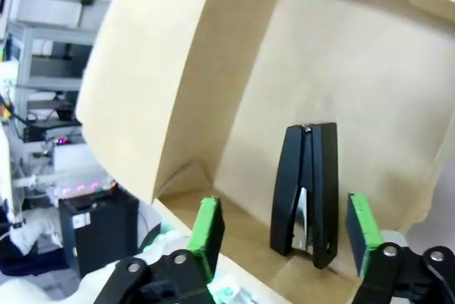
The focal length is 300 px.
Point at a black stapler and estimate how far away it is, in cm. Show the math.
Position in the image: (304, 220)
Edge pixels: (274, 195), (337, 195)
Apparent size = 337 − 274 = 63 px
Actual size ≈ 5.2 cm
Depth = focal length × actual size / apparent size = 300 × 5.2 / 63 = 24.8 cm
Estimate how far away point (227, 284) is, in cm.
46.9
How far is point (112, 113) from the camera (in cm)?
27.2
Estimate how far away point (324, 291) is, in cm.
21.5
